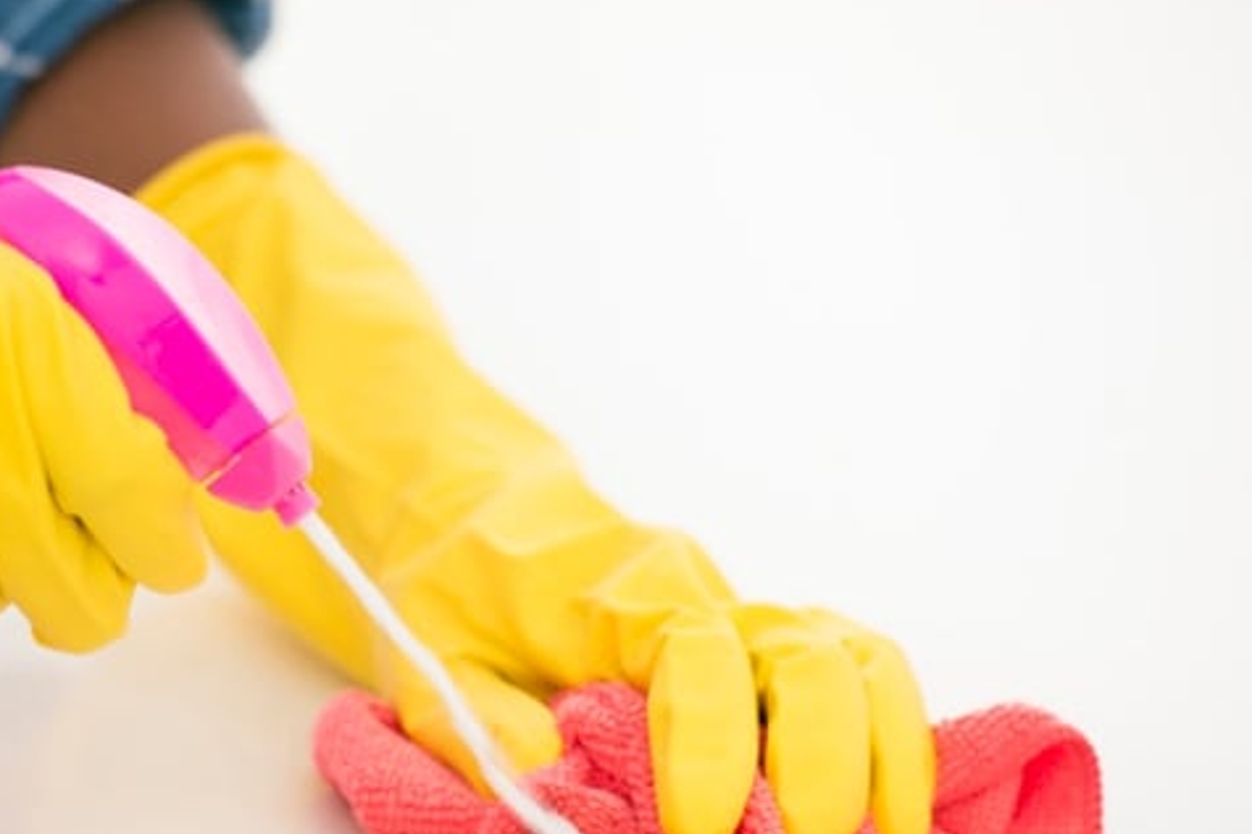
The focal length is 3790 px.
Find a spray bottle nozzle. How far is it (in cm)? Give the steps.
Pixel: (161, 330)
Endpoints: (19, 167), (314, 506)
Span in pixels = √((314 − 19)² + (506 − 167)²) = 449 px
Physical span ≈ 9.6 cm
Depth = focal length × physical span / span in pixels = 3790 × 9.6 / 449 = 81.0 cm
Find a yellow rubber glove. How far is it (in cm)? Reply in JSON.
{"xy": [527, 548], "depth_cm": 95.3}
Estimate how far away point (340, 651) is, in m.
1.009
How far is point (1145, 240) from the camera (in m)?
1.230
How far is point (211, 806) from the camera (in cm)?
92.7
